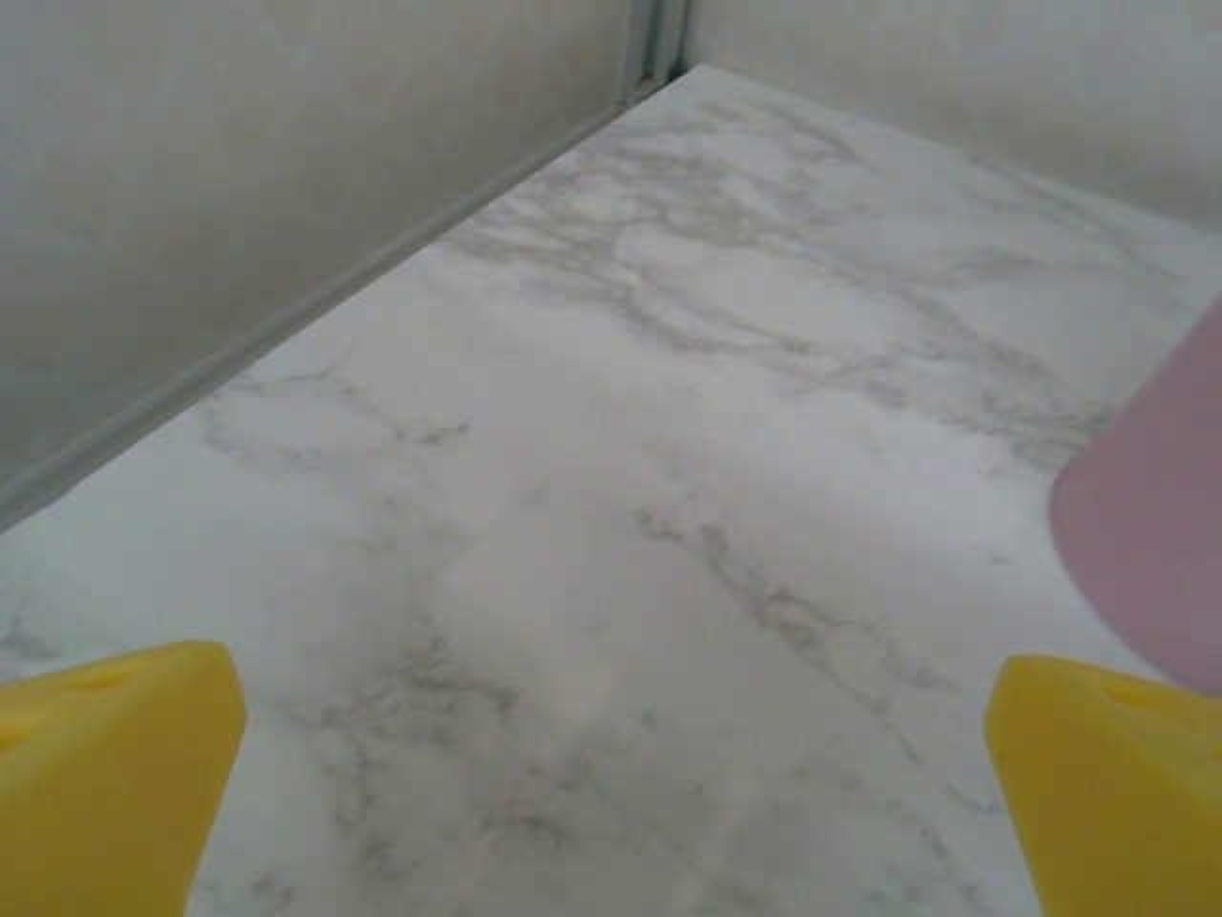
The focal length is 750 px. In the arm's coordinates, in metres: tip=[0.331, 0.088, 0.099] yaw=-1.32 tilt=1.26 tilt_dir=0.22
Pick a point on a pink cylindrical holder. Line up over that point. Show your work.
Pink cylindrical holder: pixel (1135, 507)
Going straight down, the gripper lands at: (571, 871)
Gap right in the image ≈ 0.148 m
Gap up in the image ≈ 0.087 m
Image right, in the arm's axes = (cos(yaw), sin(yaw)) = (cos(-1.32), sin(-1.32)) = (0.248, -0.969)
Image up, in the arm's axes = (-sin(yaw), cos(yaw)) = (0.969, 0.248)
Move = gap right * image right + gap up * image up = 0.148 * (0.248, -0.969) + 0.087 * (0.969, 0.248) = (0.121, -0.122) m
New position = tip + move = (0.331, 0.088) + (0.121, -0.122) = (0.452, -0.034) m
Length of the move = sqrt(0.121^2 + (-0.122)^2) = 0.172 m
Already lined up (within 0.02 m)? 0.172 >= 0.02, so no
